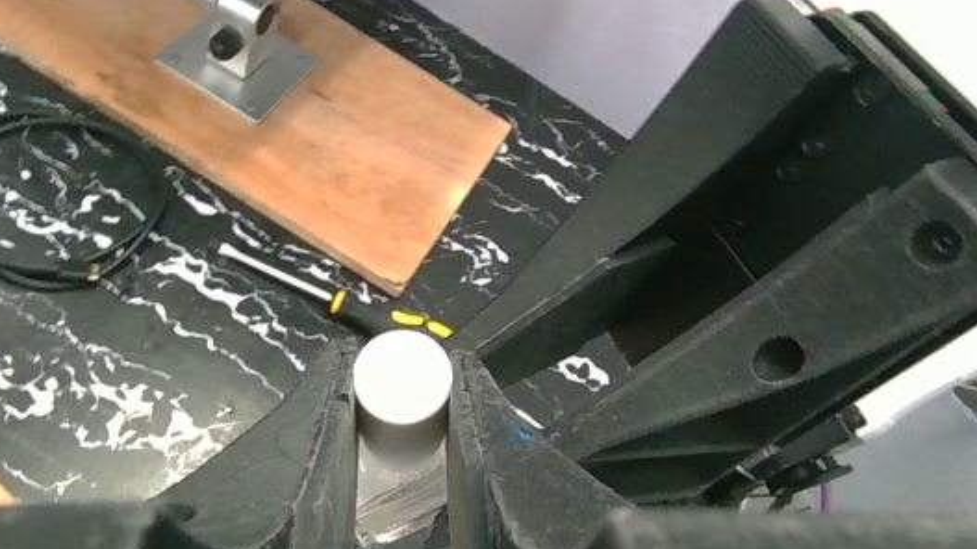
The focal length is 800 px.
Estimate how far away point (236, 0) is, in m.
0.61
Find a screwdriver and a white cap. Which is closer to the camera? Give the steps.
Screwdriver: pixel (356, 312), depth ≈ 57.0 cm
White cap: pixel (399, 364), depth ≈ 12.8 cm
Depths: 12.8 < 57.0
Closer to the camera: white cap
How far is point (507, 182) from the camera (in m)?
0.71
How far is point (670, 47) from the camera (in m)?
0.70
